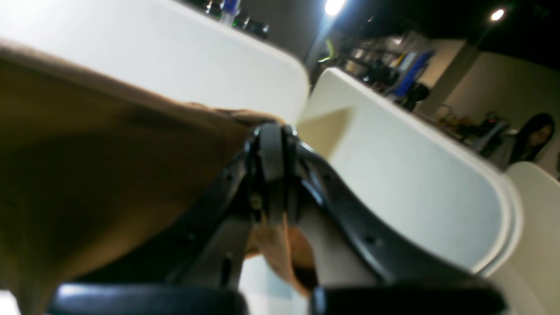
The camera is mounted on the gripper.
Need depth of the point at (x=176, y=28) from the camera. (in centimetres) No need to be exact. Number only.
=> 36
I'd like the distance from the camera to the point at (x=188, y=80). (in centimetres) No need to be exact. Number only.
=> 40
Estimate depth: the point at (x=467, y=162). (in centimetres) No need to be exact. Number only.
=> 27
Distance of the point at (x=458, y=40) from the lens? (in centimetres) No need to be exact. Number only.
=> 443
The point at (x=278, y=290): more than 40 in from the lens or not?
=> no
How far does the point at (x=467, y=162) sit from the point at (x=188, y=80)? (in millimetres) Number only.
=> 407
